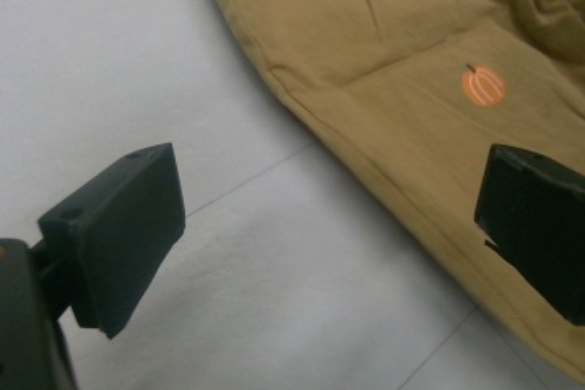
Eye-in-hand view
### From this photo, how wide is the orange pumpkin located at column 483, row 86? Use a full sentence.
For the orange pumpkin located at column 483, row 86, the width is 2.4 centimetres.

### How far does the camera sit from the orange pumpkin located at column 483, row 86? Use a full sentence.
The range from the camera to the orange pumpkin located at column 483, row 86 is 18.4 centimetres.

